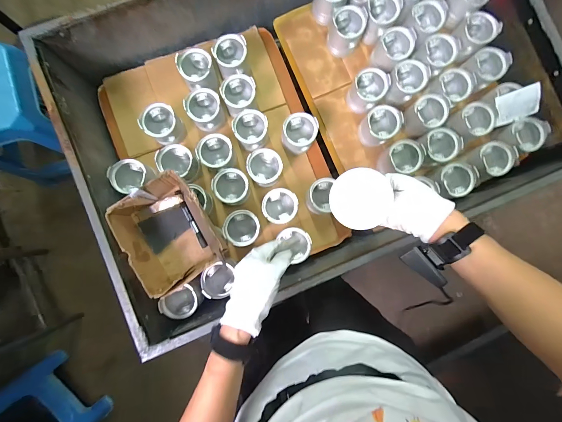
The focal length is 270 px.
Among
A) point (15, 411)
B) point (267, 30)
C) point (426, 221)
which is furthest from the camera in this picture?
point (15, 411)

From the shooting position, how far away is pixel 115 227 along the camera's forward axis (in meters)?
0.536

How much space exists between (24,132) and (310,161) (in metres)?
0.898

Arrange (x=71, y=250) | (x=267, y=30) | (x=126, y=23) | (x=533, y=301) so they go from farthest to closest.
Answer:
(x=71, y=250) > (x=267, y=30) > (x=126, y=23) > (x=533, y=301)

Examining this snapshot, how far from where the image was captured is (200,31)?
72.1 centimetres

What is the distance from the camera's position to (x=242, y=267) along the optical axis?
38.5 centimetres

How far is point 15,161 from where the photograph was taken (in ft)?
3.704

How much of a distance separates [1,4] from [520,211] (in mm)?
2638

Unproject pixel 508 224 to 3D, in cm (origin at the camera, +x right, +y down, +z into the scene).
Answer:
(109.2, 6.5, 129.8)

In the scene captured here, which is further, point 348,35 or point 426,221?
point 348,35

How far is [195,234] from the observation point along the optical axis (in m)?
0.607

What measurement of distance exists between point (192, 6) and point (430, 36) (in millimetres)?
589

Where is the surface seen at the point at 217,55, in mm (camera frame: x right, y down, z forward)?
(-161, -395, 686)

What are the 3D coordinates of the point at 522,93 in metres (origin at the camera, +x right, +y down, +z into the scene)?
(0.570, -0.277, 0.637)

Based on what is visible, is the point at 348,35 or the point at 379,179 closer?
the point at 379,179

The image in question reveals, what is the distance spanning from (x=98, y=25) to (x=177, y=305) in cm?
66.9

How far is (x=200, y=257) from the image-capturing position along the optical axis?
60.5 cm

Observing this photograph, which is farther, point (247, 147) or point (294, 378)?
point (247, 147)

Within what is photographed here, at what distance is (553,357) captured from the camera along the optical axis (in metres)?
0.293

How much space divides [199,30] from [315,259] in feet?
2.242

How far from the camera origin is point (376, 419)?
23.4 centimetres

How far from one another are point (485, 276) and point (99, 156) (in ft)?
2.625

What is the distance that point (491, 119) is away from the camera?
26.08 inches
